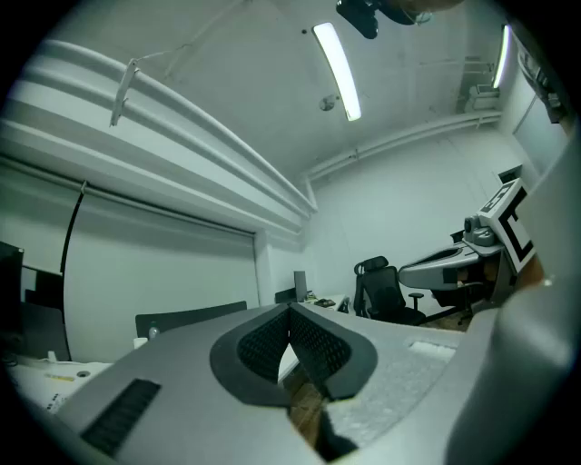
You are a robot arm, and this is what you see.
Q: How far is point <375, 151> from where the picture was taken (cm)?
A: 200.1 cm
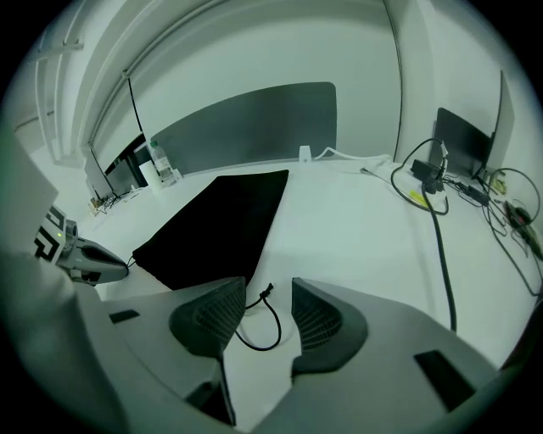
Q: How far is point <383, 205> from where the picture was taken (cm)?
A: 20.4 cm
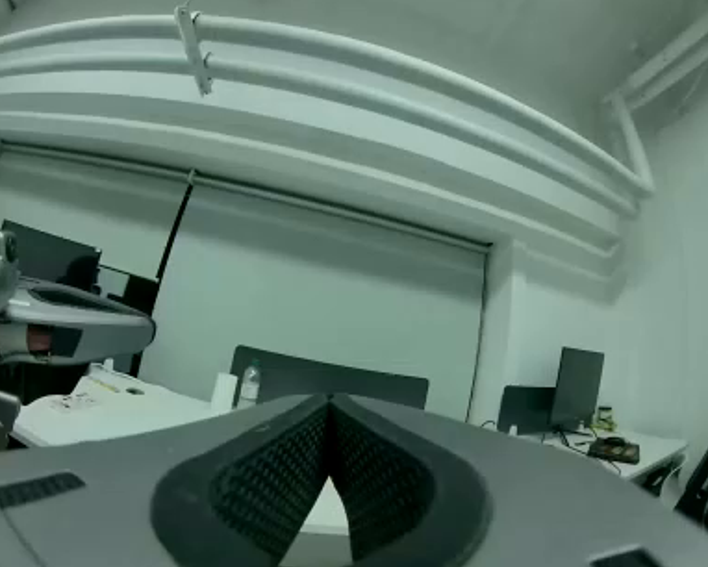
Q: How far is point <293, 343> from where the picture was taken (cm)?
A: 132.2 cm
